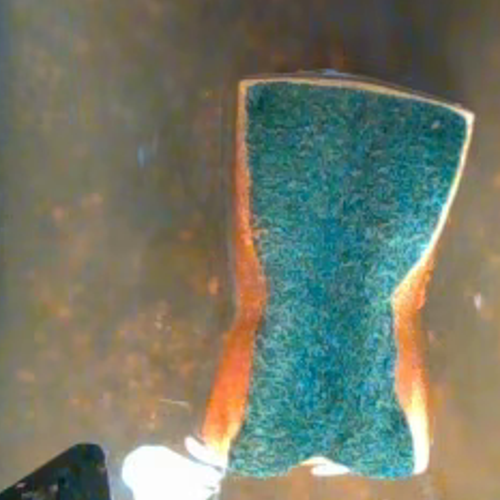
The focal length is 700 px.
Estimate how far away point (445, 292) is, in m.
0.186
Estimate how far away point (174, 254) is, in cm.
17.8
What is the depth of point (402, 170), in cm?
14.8
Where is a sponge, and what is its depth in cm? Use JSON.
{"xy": [350, 146], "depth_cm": 14.6}
